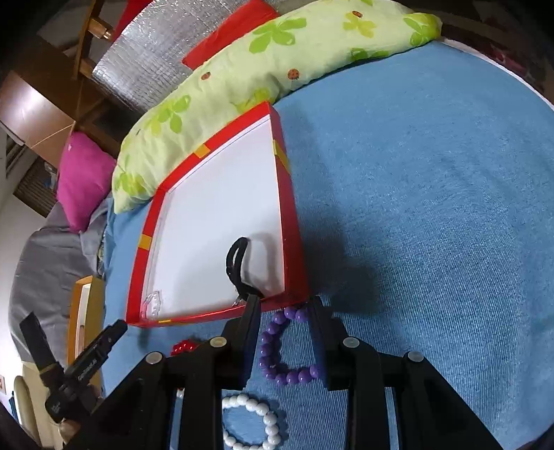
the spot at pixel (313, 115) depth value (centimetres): 24.4
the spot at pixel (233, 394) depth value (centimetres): 13.2
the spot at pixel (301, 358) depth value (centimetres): 12.1
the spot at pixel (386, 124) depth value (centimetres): 17.7
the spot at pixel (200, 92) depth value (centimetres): 29.5
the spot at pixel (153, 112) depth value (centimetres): 37.9
